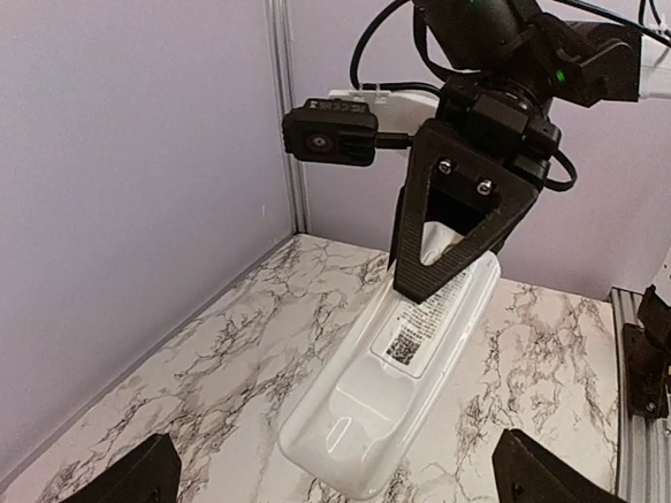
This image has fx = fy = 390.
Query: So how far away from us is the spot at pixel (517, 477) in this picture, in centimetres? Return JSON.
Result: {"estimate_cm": 7.7}
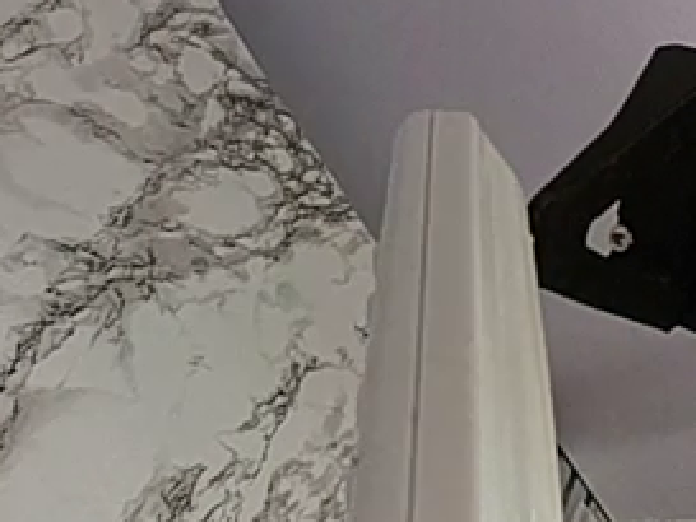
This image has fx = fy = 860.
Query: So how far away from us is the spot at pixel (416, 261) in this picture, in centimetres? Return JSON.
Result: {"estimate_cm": 10.6}
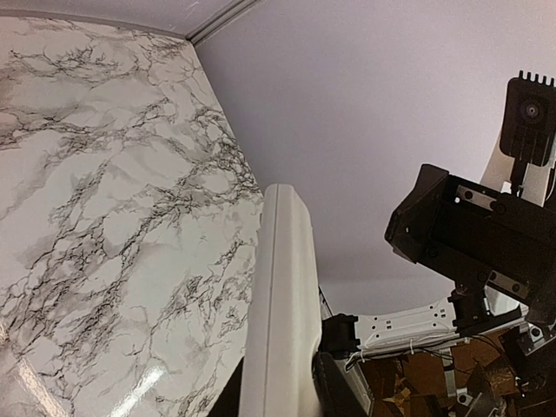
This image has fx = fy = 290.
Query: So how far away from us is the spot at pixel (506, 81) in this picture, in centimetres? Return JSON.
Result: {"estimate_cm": 46.4}
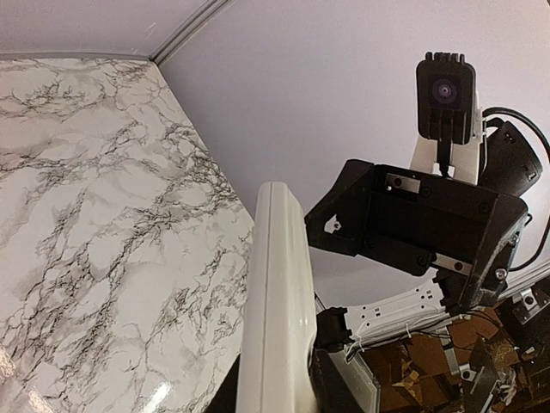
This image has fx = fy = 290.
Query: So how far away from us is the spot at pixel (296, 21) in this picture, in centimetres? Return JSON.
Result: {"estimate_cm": 56.4}
